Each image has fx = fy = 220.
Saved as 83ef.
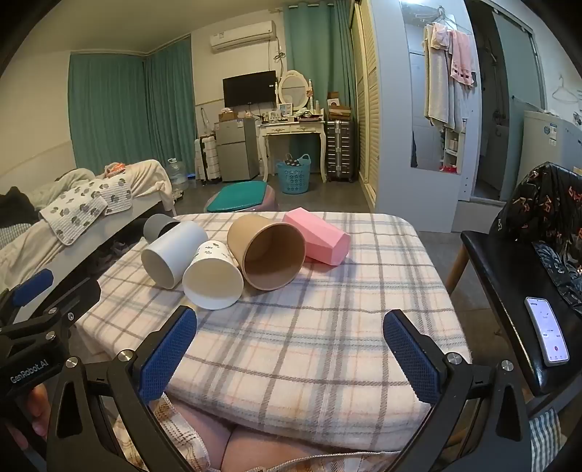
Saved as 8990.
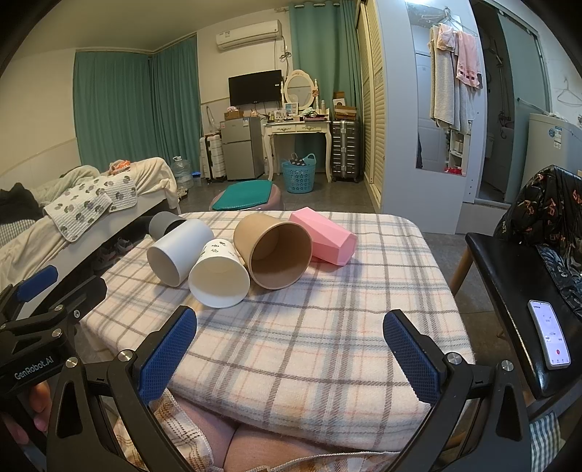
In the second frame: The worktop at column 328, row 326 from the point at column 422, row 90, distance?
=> approx. 4.6 ft
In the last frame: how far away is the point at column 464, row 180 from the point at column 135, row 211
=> approx. 7.3 ft
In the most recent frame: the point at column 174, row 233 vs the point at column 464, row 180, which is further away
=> the point at column 464, row 180
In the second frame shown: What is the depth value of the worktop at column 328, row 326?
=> approx. 0.7 ft
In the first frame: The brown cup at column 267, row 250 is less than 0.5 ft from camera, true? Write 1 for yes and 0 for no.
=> 0
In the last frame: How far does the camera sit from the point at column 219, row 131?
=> approx. 8.5 ft
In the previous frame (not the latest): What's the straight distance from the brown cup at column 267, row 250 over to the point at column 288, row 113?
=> approx. 8.4 ft
